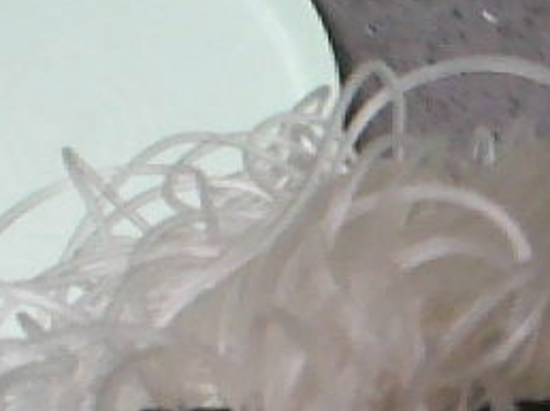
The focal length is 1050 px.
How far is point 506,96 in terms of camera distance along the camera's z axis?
0.371 meters

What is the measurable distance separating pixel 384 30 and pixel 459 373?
28.1cm

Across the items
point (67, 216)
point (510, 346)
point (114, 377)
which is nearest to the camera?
point (510, 346)

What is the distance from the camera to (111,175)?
14.14 inches

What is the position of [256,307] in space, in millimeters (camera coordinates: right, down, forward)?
(-2, 12, 126)

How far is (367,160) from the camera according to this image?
0.445 feet

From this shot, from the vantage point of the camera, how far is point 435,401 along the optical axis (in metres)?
0.109

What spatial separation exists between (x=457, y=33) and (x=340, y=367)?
28.4 cm

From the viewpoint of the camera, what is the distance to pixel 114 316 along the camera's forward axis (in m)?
0.162

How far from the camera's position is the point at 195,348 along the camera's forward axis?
0.131 meters

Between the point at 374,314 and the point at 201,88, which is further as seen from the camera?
the point at 201,88

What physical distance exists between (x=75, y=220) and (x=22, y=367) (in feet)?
0.441

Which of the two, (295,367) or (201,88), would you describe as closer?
(295,367)

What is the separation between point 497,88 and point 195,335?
26.3 cm

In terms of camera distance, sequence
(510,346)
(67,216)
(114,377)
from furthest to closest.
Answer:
1. (67,216)
2. (114,377)
3. (510,346)

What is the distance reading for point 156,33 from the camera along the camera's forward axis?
378 mm

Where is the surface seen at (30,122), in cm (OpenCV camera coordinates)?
(-8.5, -2.9, 37.1)

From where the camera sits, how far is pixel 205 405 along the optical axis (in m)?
0.122

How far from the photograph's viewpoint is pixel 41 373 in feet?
0.713

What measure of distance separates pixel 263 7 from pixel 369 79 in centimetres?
4.6

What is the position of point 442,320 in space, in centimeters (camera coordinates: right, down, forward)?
(1.9, 1.3, 11.6)

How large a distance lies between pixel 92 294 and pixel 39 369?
0.100ft
